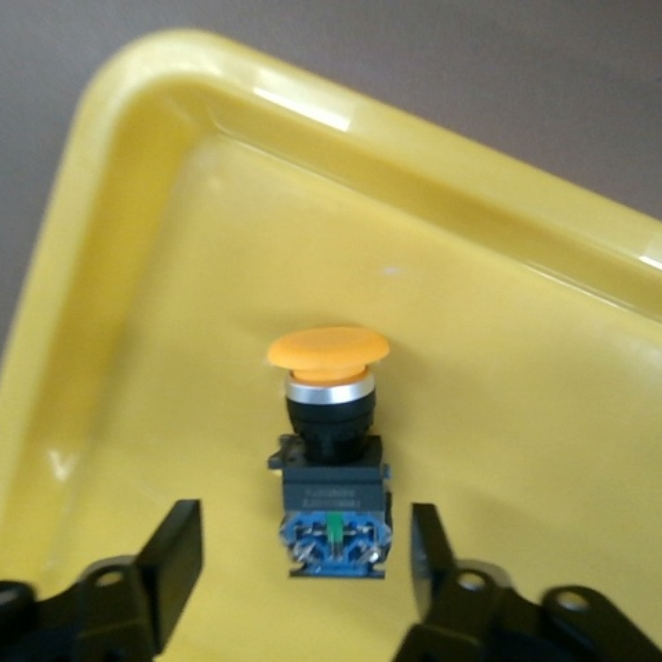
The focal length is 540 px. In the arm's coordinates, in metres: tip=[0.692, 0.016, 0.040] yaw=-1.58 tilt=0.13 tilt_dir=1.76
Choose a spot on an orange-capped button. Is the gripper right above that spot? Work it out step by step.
Orange-capped button: pixel (330, 455)
Spot straight below the gripper: (314, 510)
Gap right in the image: about 0.005 m
Gap up in the image: about 0.018 m
Image right, in the arm's axes = (cos(yaw), sin(yaw)) = (cos(-1.58), sin(-1.58)) = (-0.009, -1.000)
Image up, in the arm's axes = (-sin(yaw), cos(yaw)) = (1.000, -0.009)
Move = gap right * image right + gap up * image up = 0.005 * (-0.009, -1.000) + 0.018 * (1.000, -0.009) = (0.018, -0.005) m
Goal = tip + move = (0.692, 0.016) + (0.018, -0.005) = (0.710, 0.011) m
Distance to move = sqrt(0.018^2 + (-0.005)^2) = 0.019 m
Lined up (within 0.02 m)? 0.019 < 0.02, so yes
